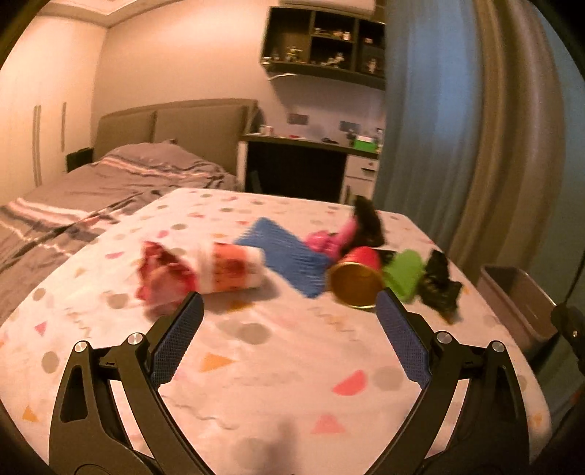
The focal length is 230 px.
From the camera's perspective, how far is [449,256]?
576mm

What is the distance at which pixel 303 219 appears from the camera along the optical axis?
1.746 feet

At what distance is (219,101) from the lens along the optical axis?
1623 millimetres

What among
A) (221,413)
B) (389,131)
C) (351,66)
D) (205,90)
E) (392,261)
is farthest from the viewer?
(205,90)

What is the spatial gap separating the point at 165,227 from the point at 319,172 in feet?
4.129

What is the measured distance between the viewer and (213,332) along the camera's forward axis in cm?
21.0

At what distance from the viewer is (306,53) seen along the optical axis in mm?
1303

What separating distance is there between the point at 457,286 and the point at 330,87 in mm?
1902

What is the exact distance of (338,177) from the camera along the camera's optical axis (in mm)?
1448

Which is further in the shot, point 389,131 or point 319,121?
point 319,121

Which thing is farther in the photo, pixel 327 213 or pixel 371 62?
pixel 371 62

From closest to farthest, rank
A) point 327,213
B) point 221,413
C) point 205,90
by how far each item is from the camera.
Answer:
1. point 221,413
2. point 327,213
3. point 205,90

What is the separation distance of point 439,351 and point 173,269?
23.9 cm

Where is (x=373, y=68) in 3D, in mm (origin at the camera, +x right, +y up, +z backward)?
(680, 1330, -1342)

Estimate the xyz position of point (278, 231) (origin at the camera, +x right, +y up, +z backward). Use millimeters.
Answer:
(-18, 3, -366)

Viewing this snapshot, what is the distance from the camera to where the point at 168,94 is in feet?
5.234

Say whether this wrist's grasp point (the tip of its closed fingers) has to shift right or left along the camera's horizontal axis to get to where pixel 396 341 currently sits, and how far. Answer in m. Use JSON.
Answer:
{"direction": "right", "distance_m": 0.048}

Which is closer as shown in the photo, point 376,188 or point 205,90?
point 376,188

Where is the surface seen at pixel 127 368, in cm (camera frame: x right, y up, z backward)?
(-5.2, -4.4, -4.7)

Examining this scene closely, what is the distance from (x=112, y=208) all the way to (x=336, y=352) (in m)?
0.928

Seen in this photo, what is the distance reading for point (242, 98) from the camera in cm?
161.8

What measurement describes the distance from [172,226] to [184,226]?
28 millimetres

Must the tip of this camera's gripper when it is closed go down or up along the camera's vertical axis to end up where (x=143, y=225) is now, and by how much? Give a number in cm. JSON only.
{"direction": "up", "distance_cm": 5.1}

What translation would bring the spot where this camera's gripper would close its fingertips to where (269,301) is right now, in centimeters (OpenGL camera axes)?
(-2.5, -5.0, -13.8)

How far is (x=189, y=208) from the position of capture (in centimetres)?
51.3

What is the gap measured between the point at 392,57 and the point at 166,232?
5.152ft

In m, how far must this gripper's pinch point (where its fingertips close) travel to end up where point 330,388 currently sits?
0.119
